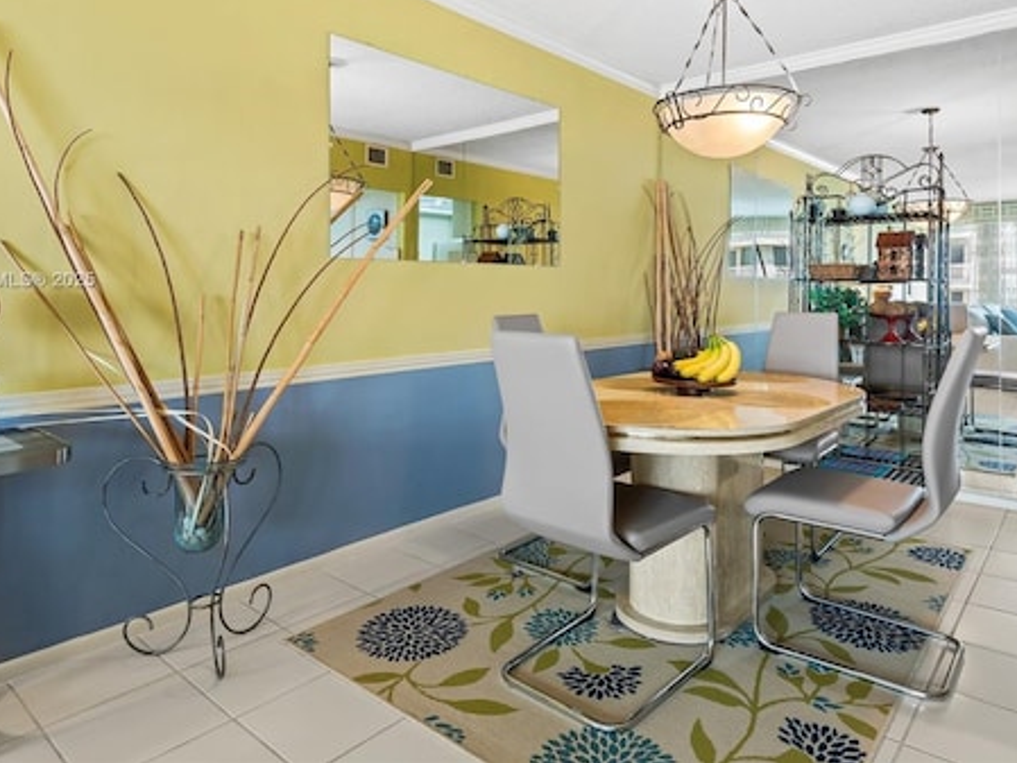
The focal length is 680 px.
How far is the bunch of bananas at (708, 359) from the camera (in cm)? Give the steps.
Endpoints: (672, 363), (741, 363)
Physical size: about 25.4 cm
Size in pixels = 741 - 672 = 69 px
Depth = focal length * physical size / size in pixels = 680 * 25.4 / 69 = 250.3 cm
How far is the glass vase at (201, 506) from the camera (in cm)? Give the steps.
Endpoints: (201, 460), (201, 552)
Physical size: about 26.4 cm
Size in pixels = 552 - 460 = 92 px
Depth = focal length * physical size / size in pixels = 680 * 26.4 / 92 = 195.1 cm
